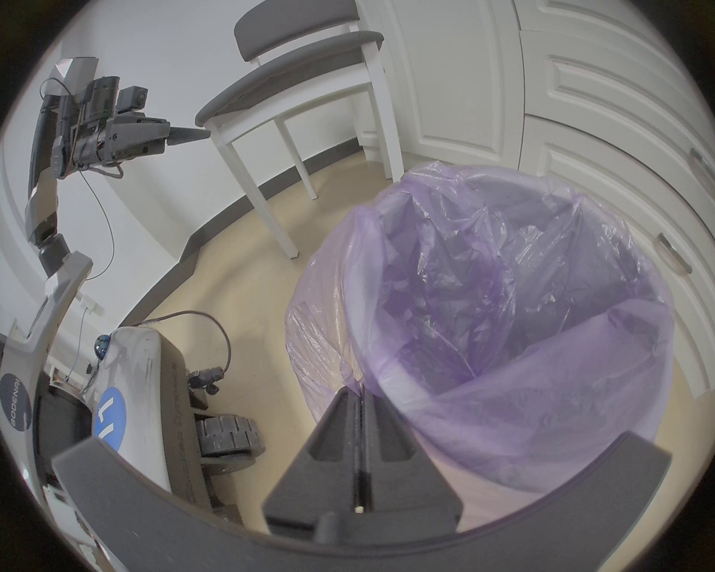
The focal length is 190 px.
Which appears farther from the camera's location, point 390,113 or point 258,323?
point 258,323

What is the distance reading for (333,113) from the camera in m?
0.862

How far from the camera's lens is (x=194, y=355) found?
444 mm

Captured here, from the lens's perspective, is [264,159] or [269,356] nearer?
[269,356]

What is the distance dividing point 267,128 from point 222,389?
3.759ft

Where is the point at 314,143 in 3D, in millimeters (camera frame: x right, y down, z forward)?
(-243, -817, 935)

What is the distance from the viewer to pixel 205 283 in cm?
66.0

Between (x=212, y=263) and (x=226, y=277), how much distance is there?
23.8 centimetres

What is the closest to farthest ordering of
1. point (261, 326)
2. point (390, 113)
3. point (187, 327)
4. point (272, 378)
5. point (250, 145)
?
point (390, 113) → point (272, 378) → point (261, 326) → point (187, 327) → point (250, 145)

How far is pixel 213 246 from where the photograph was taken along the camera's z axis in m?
0.868

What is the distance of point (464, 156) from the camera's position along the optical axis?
0.444m

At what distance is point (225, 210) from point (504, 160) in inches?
48.77

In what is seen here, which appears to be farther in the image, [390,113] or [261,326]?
[261,326]

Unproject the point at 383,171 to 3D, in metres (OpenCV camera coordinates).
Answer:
(0.117, -0.518, 0.785)

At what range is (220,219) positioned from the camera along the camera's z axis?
919mm

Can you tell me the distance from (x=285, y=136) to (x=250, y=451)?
886mm

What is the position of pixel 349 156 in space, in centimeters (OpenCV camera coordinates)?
(-4.7, -81.6, 107.0)

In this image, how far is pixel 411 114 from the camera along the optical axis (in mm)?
489

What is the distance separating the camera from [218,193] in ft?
2.744

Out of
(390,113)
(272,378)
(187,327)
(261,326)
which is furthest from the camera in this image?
(187,327)

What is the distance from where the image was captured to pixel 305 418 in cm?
28.5

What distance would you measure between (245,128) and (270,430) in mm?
572

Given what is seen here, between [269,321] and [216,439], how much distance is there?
0.287m
